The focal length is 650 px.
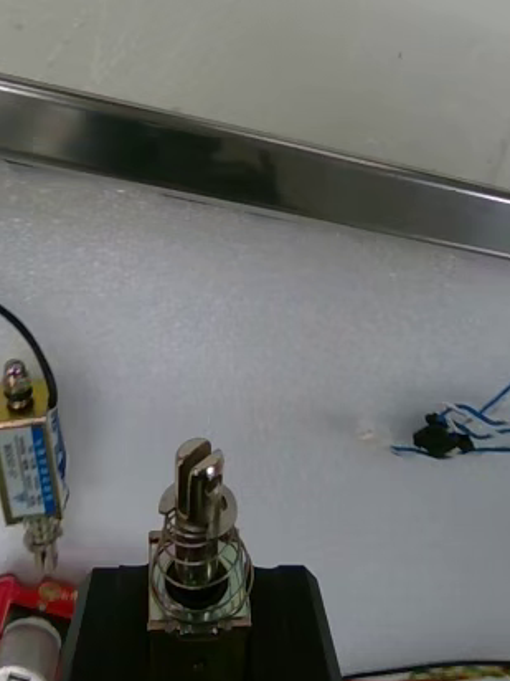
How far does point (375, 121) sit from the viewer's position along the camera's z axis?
0.14 metres

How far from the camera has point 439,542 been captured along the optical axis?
19.8cm

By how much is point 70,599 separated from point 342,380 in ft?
0.29

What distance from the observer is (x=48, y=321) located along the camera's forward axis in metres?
0.14

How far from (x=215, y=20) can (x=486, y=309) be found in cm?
9.4

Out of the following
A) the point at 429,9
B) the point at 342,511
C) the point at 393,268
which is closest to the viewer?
the point at 429,9

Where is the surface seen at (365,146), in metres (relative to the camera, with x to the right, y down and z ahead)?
(0.024, -0.043, 0.142)

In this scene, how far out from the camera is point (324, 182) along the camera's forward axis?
0.12m

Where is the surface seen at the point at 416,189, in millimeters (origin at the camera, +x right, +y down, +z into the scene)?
(30, -28, 121)

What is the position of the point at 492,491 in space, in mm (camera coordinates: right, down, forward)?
(66, 42, 192)

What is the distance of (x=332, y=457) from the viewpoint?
17.6 centimetres

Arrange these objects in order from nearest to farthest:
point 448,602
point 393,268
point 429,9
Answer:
point 429,9 < point 393,268 < point 448,602

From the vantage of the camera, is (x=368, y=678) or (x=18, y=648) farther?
(x=368, y=678)

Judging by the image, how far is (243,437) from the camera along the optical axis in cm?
16.7

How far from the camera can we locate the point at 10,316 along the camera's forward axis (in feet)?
0.46

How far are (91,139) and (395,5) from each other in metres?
0.07

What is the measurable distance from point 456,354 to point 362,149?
58mm

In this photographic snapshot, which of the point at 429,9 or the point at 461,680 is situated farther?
the point at 461,680

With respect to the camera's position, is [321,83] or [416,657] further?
[416,657]

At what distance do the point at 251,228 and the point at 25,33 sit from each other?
6.1 centimetres

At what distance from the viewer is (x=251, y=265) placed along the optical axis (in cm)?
14.6

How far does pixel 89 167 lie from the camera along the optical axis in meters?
0.11
